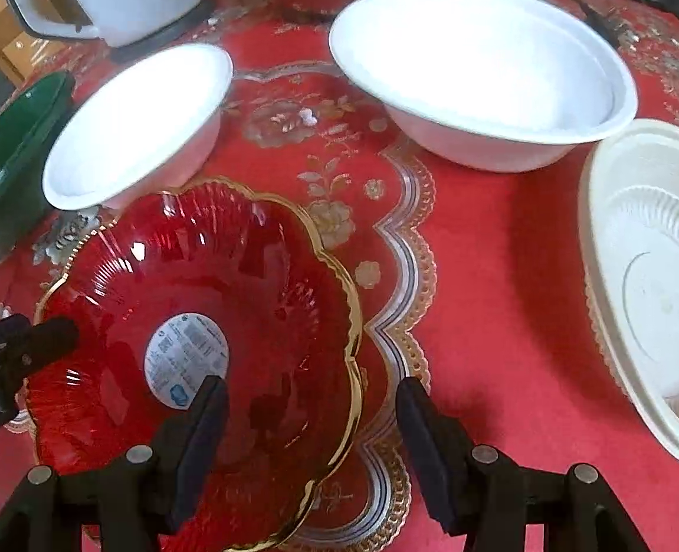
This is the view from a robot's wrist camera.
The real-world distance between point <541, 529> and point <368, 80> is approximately 18 cm.
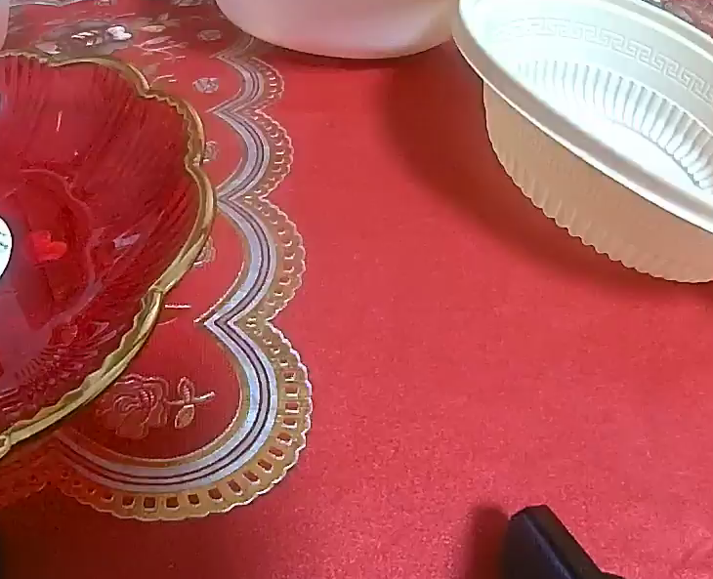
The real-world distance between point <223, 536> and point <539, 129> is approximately 12 cm.
